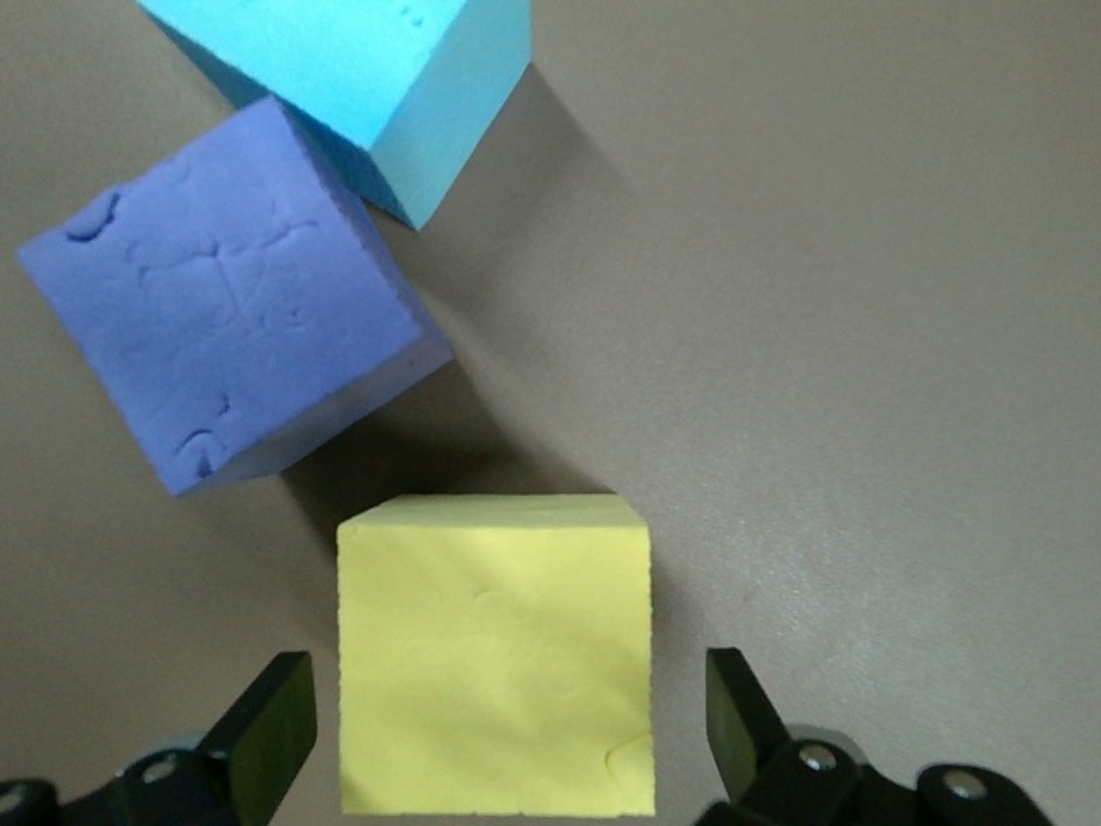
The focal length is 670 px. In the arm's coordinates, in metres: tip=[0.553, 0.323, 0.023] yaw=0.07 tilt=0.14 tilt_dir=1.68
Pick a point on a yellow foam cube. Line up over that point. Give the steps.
Yellow foam cube: at (496, 654)
Going straight down, the gripper lands at: (510, 658)
Gap right in the image ≈ 0.000 m
Gap up in the image ≈ 0.015 m
Image right, in the arm's axes = (cos(yaw), sin(yaw)) = (cos(0.07), sin(0.07)) = (0.998, 0.070)
Image up, in the arm's axes = (-sin(yaw), cos(yaw)) = (-0.070, 0.998)
Move = gap right × image right + gap up × image up = 0.000 × (0.998, 0.070) + 0.015 × (-0.070, 0.998) = (-0.001, 0.015) m
Goal = tip + move = (0.553, 0.323) + (-0.001, 0.015) = (0.552, 0.338) m
Length of the move = √((-0.001)² + 0.015²) = 0.015 m
Lined up to begin with (within 0.02 m)? 0.015 < 0.02, so yes
